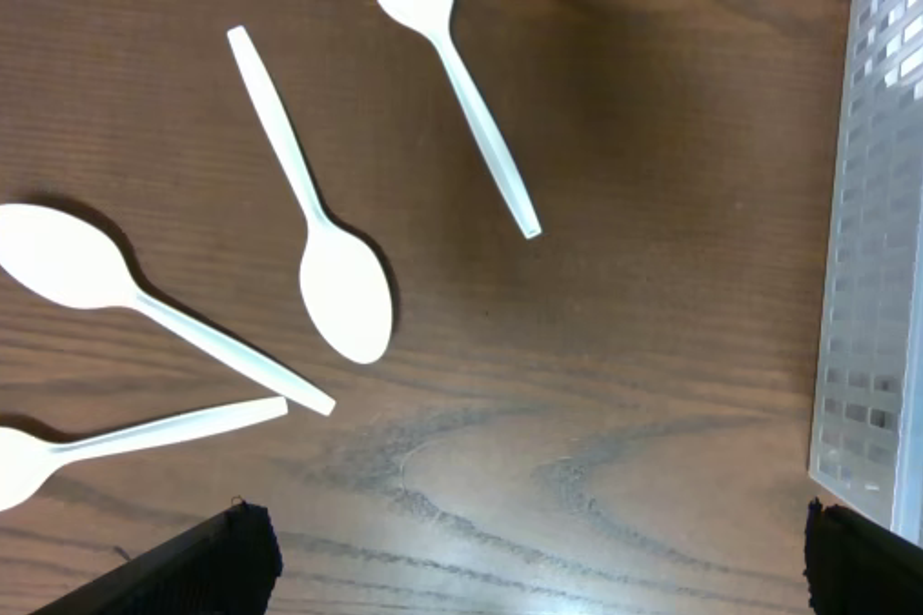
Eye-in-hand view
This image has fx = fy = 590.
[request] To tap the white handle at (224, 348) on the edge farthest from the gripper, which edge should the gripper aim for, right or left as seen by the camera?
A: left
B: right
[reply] A
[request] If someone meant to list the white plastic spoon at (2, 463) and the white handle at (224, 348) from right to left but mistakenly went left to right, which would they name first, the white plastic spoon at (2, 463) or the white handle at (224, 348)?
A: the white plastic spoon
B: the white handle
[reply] A
